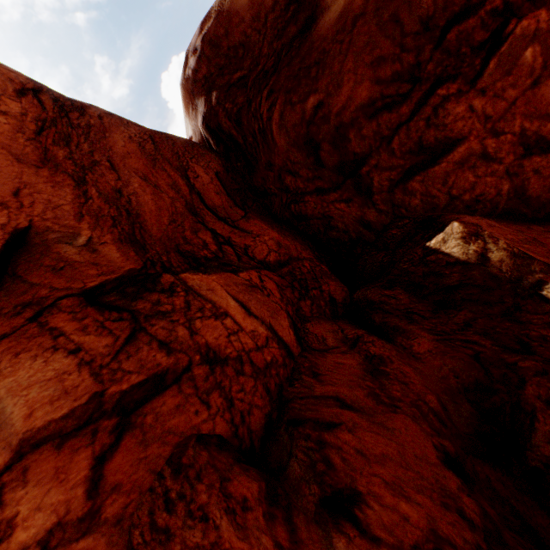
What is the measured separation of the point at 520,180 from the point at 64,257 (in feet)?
35.0

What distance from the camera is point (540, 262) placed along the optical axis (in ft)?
17.8

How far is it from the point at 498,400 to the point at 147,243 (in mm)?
7298

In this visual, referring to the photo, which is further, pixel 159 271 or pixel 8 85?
pixel 8 85

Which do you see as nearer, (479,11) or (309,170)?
(479,11)

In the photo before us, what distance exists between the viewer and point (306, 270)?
8.94 meters

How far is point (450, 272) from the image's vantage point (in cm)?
630

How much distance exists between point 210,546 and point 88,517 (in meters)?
1.40

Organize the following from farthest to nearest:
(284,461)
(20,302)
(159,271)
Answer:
(159,271)
(20,302)
(284,461)

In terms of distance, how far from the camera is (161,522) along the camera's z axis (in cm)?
284

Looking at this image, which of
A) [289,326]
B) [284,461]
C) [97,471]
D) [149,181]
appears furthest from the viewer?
[149,181]

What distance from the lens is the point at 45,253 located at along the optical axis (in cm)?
514

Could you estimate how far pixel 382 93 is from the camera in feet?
24.3

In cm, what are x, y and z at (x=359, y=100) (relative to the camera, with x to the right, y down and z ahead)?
(239, -491, 775)

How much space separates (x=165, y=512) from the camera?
291 cm

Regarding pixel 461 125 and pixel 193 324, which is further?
pixel 461 125

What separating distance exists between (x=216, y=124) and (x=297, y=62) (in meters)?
3.80

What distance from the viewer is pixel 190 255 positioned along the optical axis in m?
6.41

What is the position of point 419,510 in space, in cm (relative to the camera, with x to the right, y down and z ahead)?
(143, 233, 272)

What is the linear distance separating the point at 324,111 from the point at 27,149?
7.79 metres

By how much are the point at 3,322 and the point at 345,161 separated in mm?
8842

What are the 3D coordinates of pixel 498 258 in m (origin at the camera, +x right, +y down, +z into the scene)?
(4.70, -0.35, 5.80)

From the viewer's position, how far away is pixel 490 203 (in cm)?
768
